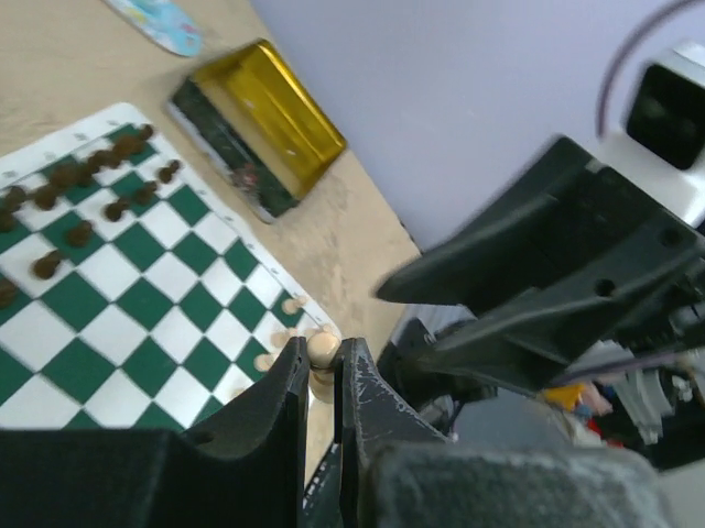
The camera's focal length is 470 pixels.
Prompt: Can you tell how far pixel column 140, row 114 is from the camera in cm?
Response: 46

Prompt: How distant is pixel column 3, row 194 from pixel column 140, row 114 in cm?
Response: 16

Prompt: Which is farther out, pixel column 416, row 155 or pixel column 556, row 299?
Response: pixel column 416, row 155

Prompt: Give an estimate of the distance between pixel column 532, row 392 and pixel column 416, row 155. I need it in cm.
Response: 59

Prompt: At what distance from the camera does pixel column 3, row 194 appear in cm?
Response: 34

